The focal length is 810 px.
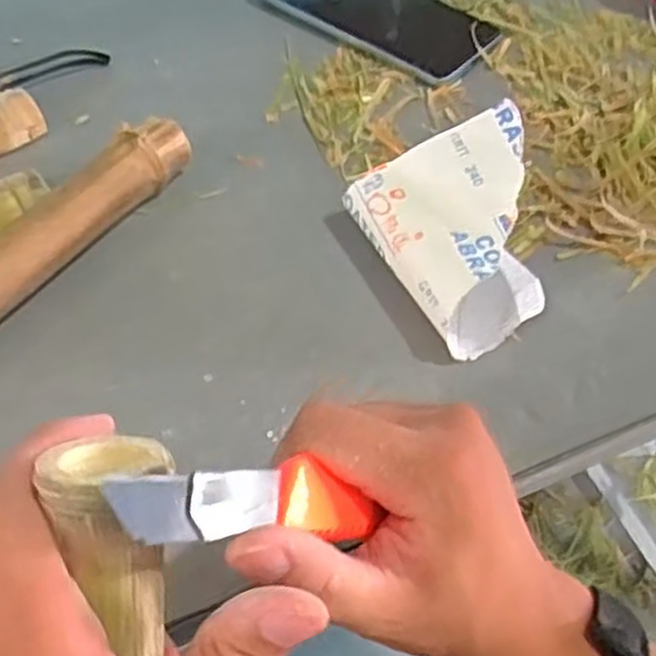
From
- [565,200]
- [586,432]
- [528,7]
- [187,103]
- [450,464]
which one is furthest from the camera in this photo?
[528,7]

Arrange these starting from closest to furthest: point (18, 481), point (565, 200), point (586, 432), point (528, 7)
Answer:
point (18, 481) < point (586, 432) < point (565, 200) < point (528, 7)

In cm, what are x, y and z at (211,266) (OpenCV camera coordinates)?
(-5.9, -3.1, 42.0)

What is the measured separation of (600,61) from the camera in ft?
1.731

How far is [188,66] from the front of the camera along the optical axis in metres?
0.525

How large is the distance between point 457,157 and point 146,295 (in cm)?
16.8

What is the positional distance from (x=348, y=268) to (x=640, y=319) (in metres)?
0.147

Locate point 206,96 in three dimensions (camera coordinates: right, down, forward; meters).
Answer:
(-0.074, -0.141, 0.508)

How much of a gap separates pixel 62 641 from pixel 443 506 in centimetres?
11.8

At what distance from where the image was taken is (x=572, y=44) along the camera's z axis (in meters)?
0.542

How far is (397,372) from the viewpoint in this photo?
1.239 ft

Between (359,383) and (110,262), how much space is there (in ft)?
0.482

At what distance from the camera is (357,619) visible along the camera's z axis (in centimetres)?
24.2

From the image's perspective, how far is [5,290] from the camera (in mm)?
381

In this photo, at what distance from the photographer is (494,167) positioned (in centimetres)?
39.7

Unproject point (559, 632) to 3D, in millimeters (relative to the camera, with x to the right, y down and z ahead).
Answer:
(84, 111, 287)

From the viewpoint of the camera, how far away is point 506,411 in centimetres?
36.7

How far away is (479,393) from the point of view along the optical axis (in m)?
0.373

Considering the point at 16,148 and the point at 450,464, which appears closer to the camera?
the point at 450,464

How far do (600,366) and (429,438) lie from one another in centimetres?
15.0

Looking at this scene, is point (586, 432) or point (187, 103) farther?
point (187, 103)

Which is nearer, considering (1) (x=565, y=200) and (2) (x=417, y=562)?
(2) (x=417, y=562)

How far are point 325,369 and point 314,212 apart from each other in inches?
4.17
